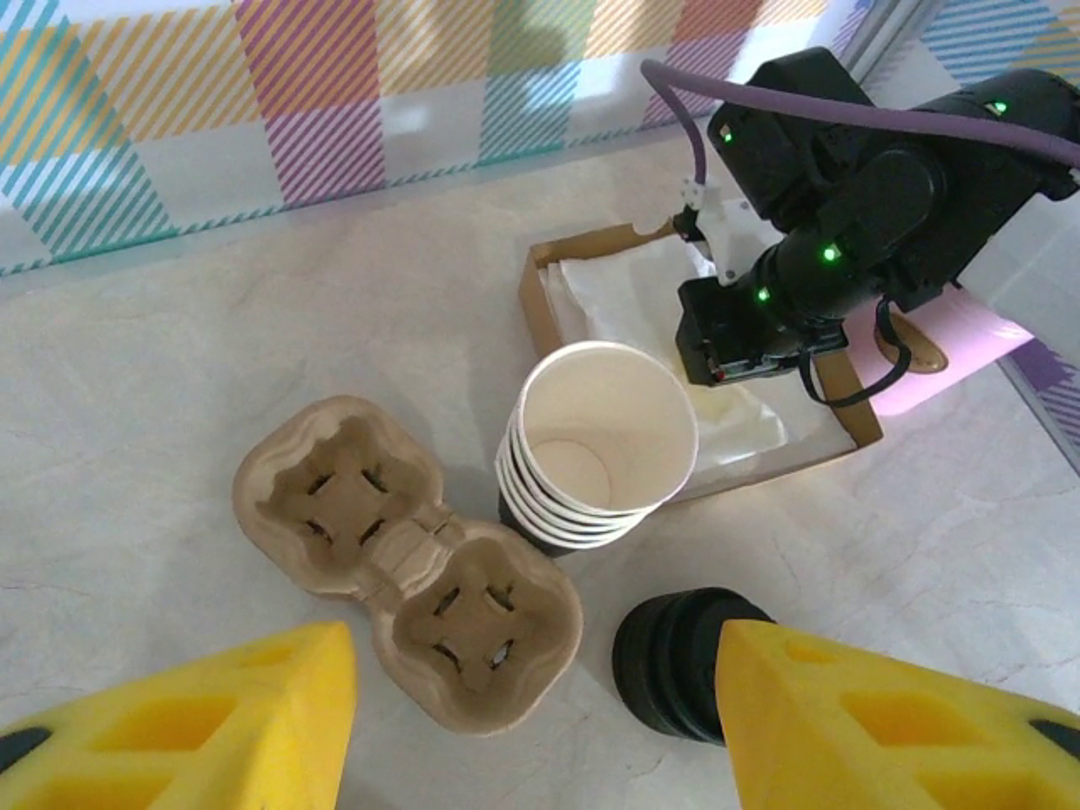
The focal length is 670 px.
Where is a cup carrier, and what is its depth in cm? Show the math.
Pixel: (405, 566)
Edges: (279, 429), (545, 692)
Size in the image = √((545 - 279)² + (692 - 429)²) = 374 px
Actual size ≈ 21.4 cm
Depth = focal length × actual size / size in the image = 670 × 21.4 / 374 = 38.3 cm
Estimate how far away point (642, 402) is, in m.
0.350
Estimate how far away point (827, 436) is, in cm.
49.9
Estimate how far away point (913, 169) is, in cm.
26.1
